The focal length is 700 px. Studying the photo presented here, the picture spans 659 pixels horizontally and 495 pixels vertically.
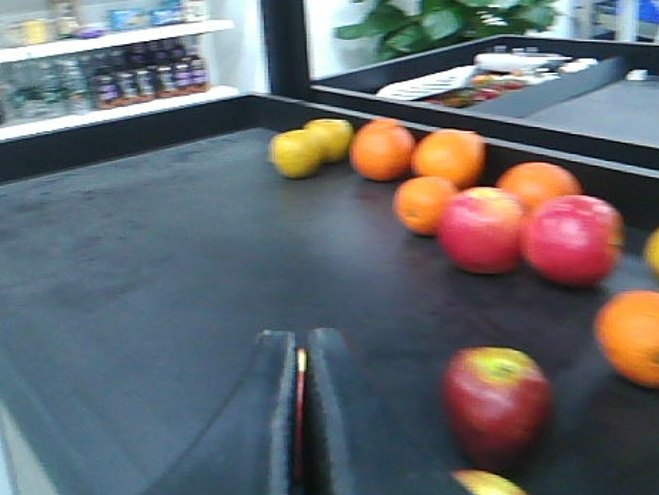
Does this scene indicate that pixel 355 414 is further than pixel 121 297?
No

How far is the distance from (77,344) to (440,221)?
396 mm

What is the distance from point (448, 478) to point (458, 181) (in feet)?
2.993

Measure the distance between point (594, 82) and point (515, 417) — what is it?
1265 mm

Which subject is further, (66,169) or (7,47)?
(7,47)

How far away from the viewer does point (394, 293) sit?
74.7 centimetres

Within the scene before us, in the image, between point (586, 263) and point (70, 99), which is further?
point (70, 99)

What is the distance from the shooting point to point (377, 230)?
0.908m

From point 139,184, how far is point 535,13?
205.5 cm

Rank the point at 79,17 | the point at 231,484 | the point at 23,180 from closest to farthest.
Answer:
the point at 231,484
the point at 23,180
the point at 79,17

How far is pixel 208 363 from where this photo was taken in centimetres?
64.2

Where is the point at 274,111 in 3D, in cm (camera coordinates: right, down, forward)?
(-11.0, -27.0, 139.0)

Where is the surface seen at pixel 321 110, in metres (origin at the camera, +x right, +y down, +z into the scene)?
(-0.015, -0.249, 1.272)

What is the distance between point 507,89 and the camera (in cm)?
148.8

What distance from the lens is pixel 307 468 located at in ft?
0.361

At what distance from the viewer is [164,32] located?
2915mm

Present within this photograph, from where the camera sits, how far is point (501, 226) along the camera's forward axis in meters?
0.735

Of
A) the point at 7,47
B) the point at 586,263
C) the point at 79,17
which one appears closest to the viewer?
the point at 586,263

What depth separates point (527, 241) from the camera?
2.389 ft

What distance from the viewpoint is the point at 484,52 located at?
72.96 inches

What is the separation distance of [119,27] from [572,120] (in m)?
2.228

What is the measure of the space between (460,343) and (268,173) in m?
0.591

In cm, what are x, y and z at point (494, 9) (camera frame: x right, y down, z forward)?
(61.9, -90.0, 265.8)
